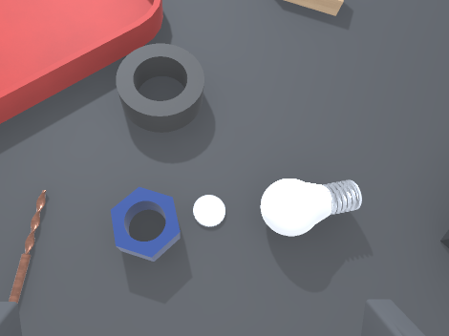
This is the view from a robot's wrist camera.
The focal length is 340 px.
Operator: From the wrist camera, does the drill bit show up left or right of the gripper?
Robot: Left.
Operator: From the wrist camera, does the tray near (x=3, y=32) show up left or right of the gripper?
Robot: Left.
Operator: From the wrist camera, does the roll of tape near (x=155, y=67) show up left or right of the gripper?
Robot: Left.
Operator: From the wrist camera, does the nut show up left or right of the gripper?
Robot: Left.
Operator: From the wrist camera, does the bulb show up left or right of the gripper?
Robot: Right.
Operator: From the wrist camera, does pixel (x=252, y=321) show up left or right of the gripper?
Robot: Right.
